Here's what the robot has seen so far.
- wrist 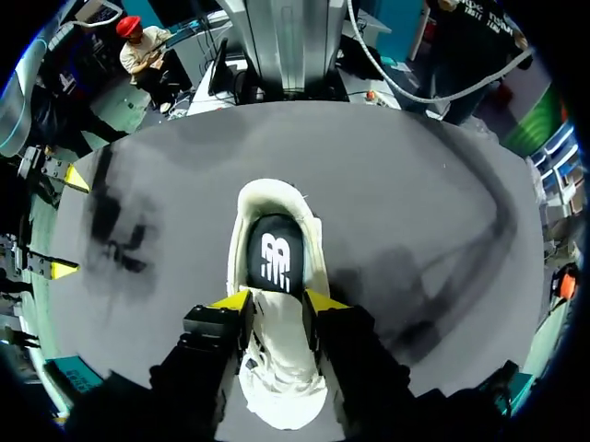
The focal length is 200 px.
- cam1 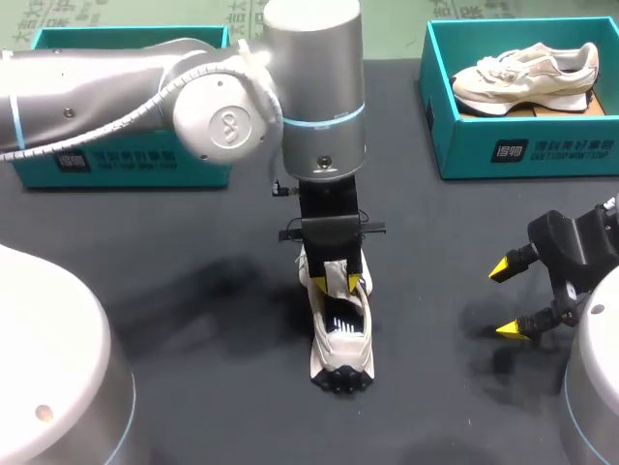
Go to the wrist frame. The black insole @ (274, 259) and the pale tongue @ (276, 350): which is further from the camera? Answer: the black insole
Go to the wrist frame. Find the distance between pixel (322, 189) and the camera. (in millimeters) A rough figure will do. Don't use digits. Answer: two hundred fifty-one millimetres
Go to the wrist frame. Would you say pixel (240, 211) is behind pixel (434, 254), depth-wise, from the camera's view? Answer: no
